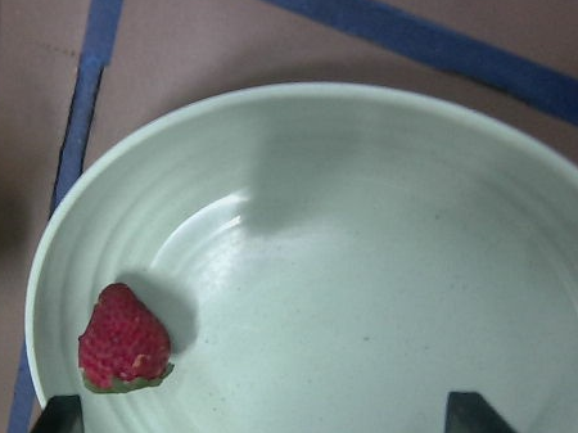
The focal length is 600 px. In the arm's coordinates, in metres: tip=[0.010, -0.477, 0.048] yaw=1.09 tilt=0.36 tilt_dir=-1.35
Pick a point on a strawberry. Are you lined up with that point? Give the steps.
Strawberry: at (125, 341)
Going straight down, the gripper lands at: (290, 330)
Error right in the picture: about -0.050 m
Error up in the picture: about 0.000 m
Picture right, in the arm's axes = (cos(yaw), sin(yaw)) = (cos(1.09), sin(1.09)) = (0.462, 0.887)
Picture up, in the arm's axes = (-sin(yaw), cos(yaw)) = (-0.887, 0.462)
Move = error right * picture right + error up * picture up = -0.050 * (0.462, 0.887) + 0.000 * (-0.887, 0.462) = (-0.023, -0.044) m
New position = tip + move = (0.010, -0.477) + (-0.023, -0.044) = (-0.013, -0.521) m
Distance to move = sqrt((-0.023)^2 + (-0.044)^2) = 0.050 m
Lined up (within 0.02 m)? 0.050 >= 0.02, so no
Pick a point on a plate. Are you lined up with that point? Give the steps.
Plate: at (351, 253)
Going straight down, the gripper lands at: (290, 330)
Error right in the picture: about 0.017 m
Error up in the picture: about 0.030 m
Picture right, in the arm's axes = (cos(yaw), sin(yaw)) = (cos(1.09), sin(1.09)) = (0.462, 0.887)
Picture up, in the arm's axes = (-sin(yaw), cos(yaw)) = (-0.887, 0.462)
Move = error right * picture right + error up * picture up = 0.017 * (0.462, 0.887) + 0.030 * (-0.887, 0.462) = (-0.019, 0.029) m
New position = tip + move = (0.010, -0.477) + (-0.019, 0.029) = (-0.009, -0.448) m
Distance to move = sqrt((-0.019)^2 + 0.029^2) = 0.035 m
Lined up (within 0.02 m)? 0.035 >= 0.02, so no
